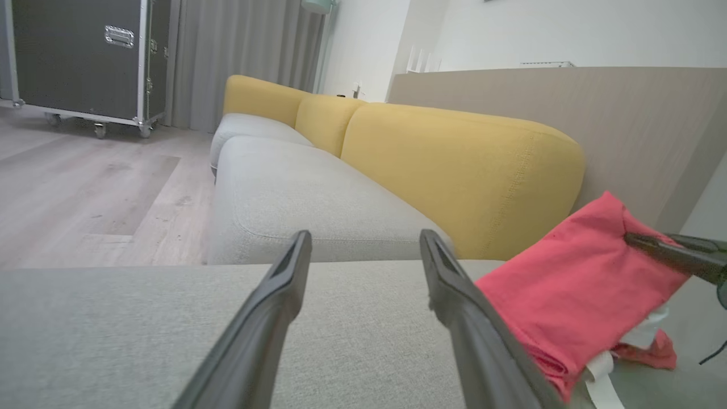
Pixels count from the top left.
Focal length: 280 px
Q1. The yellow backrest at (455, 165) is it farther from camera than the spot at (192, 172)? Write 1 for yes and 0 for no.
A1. 0

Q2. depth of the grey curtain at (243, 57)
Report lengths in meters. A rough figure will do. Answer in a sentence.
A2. The grey curtain at (243, 57) sits about 3.0 m away.

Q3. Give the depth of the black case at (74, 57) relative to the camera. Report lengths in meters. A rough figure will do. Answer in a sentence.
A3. The camera is 1.6 m from the black case at (74, 57).

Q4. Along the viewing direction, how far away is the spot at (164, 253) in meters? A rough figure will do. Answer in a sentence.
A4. The depth is 0.9 m.

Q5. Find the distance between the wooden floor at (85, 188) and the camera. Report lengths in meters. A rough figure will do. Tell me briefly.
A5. Roughly 1.2 m.

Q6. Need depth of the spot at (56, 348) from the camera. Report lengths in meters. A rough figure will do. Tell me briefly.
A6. Roughly 0.2 m from the viewpoint.

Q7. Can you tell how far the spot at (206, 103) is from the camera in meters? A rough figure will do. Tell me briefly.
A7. 3.0 m, roughly.

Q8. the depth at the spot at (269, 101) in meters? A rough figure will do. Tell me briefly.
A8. Looks like 2.4 m.

